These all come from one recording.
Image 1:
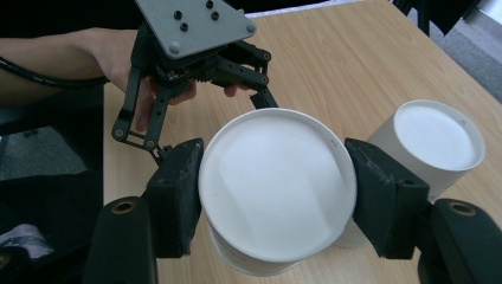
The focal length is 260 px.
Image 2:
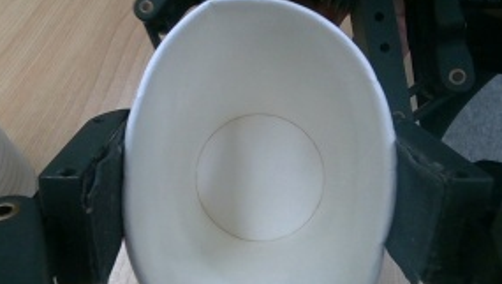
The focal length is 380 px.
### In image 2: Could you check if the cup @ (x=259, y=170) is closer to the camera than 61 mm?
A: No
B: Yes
A: No

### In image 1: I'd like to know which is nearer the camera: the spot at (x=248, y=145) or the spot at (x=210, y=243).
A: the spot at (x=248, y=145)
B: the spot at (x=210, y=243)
A: the spot at (x=248, y=145)

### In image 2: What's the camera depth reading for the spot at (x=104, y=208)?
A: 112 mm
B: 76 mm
B: 76 mm

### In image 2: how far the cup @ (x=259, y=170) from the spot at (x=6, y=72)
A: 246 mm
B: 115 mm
A: 246 mm

